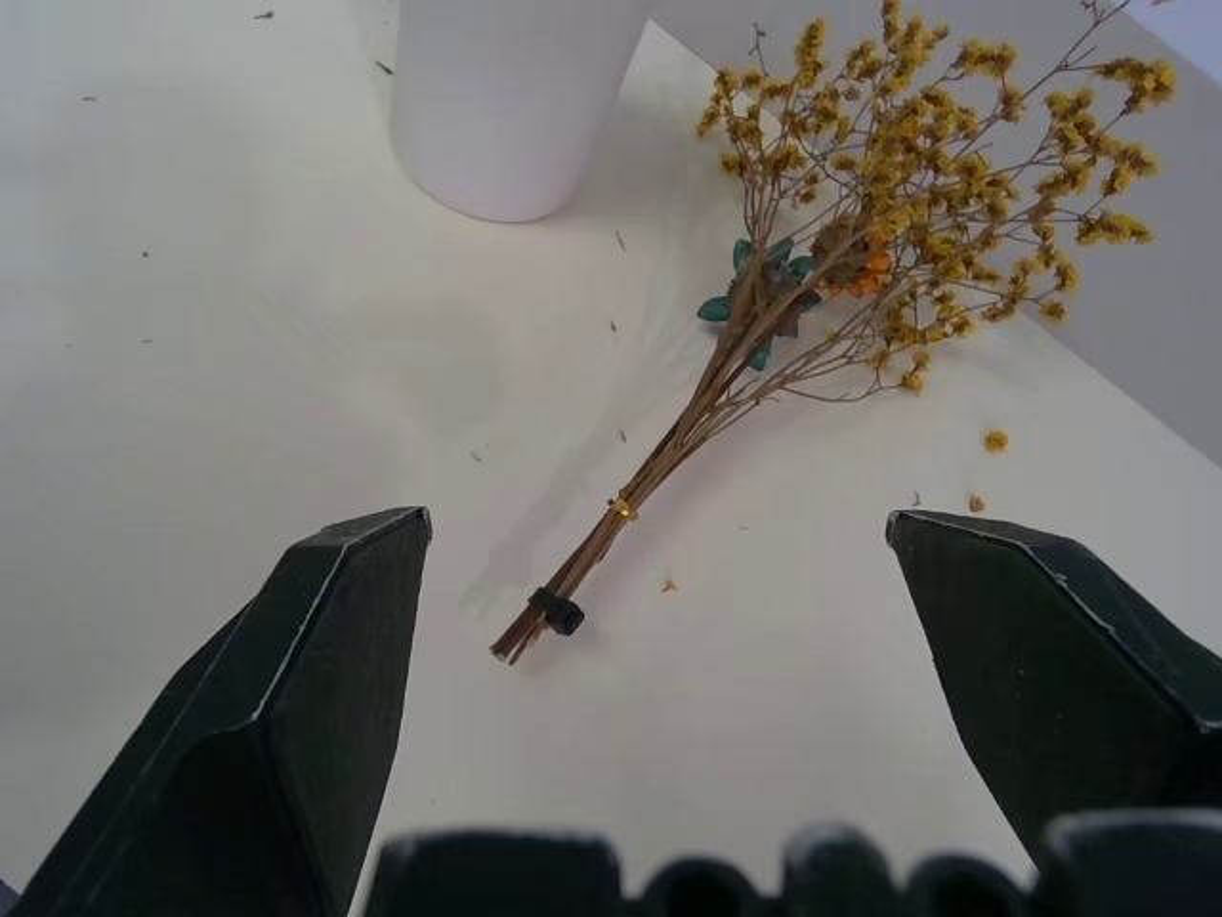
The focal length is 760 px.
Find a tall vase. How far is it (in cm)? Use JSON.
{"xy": [468, 65], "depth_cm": 23.7}
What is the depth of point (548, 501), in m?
0.26
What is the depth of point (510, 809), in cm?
20.7
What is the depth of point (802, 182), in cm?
36.0
